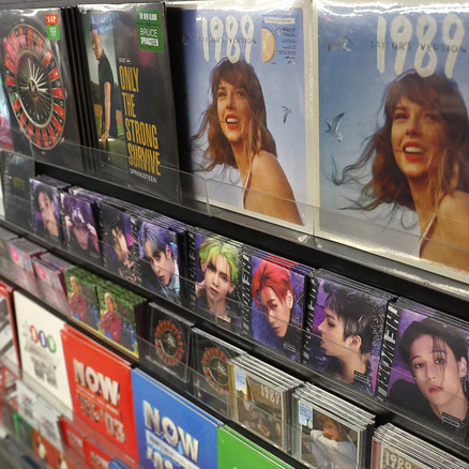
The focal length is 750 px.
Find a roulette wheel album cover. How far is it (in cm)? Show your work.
Pixel: (39, 84)
Edges: (21, 11), (56, 165)
Span in pixels = √((56 - 21)² + (165 - 11)²) = 158 px
Real span ≈ 28.1 cm
Depth = focal length · real span / span in pixels = 750 · 28.1 / 158 = 133.4 cm
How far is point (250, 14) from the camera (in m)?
0.94
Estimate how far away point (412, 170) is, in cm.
85.0
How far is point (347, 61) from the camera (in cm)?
86.3
